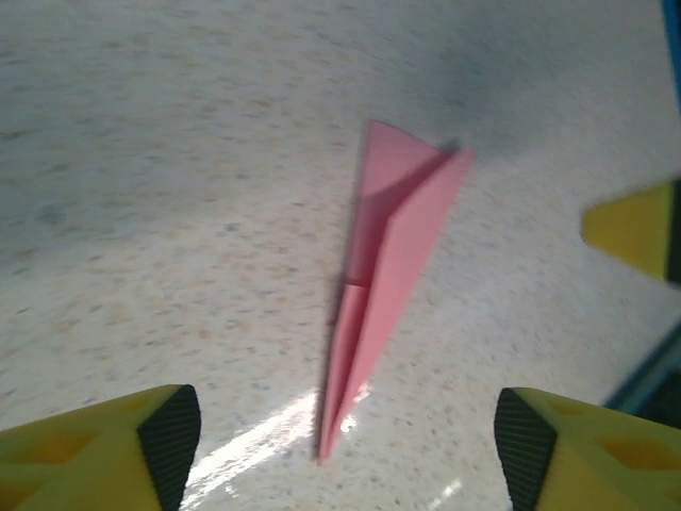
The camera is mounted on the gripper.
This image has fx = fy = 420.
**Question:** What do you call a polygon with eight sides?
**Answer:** A polygon with eight sides is called an octagon.

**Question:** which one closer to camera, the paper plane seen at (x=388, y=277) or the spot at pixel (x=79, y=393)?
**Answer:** The spot at pixel (x=79, y=393)

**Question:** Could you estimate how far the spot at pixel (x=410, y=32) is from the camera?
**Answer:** 0.270 metres

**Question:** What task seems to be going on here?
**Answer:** Picking up a paper plane

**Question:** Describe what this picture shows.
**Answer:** A pink folded paper plane lies on a pale speckled surface, with yellow and black gripper fingers at the edges of the view.

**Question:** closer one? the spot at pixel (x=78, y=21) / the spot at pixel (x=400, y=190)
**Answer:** The spot at pixel (x=78, y=21)

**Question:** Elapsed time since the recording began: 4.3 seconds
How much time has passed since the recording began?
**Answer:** 4.3 seconds

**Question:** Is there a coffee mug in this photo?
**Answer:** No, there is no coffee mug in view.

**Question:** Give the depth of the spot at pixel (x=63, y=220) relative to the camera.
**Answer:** 0.166 metres

